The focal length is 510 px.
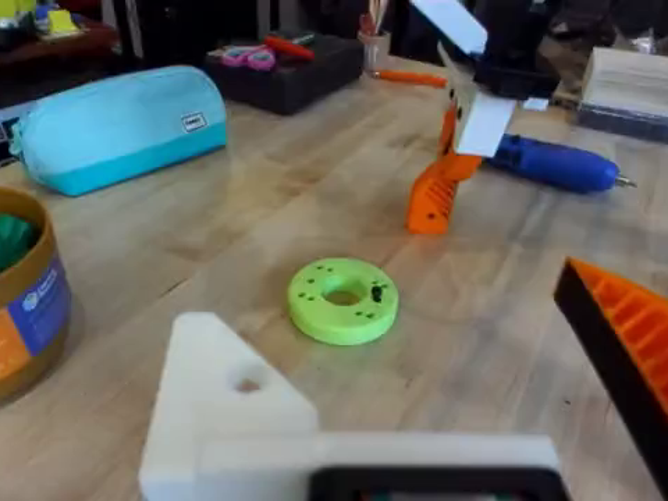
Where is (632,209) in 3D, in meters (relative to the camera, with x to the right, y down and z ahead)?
(0.331, -0.046, 0.572)

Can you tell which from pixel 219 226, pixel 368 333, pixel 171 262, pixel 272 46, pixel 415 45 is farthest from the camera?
pixel 415 45

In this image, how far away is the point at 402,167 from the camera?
62.7 cm

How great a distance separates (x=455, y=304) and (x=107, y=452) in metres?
0.282

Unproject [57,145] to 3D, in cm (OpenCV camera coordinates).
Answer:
(-28.1, -10.7, 50.9)

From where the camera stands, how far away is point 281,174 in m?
0.599

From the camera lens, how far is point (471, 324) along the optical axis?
0.411 metres

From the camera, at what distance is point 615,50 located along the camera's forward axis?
78.6 centimetres

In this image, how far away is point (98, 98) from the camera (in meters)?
0.527

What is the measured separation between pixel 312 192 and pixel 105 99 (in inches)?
9.43

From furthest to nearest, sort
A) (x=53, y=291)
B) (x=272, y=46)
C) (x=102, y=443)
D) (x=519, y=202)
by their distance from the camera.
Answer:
(x=272, y=46) > (x=519, y=202) > (x=53, y=291) > (x=102, y=443)

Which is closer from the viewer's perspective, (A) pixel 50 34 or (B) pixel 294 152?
(B) pixel 294 152

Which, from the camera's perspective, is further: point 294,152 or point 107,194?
point 294,152

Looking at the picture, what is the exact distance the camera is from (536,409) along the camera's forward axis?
13.68 inches

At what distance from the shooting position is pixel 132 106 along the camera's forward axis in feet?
1.794

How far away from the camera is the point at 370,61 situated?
902 millimetres

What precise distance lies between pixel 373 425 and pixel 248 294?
0.157 m

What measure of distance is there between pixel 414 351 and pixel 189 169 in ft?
1.174

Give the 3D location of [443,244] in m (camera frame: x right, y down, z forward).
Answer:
(0.107, -0.006, 0.501)

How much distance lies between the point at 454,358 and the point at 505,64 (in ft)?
0.711

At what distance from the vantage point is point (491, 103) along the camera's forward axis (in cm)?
39.8

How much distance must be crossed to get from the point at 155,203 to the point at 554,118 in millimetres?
602

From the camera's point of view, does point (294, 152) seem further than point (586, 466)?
Yes
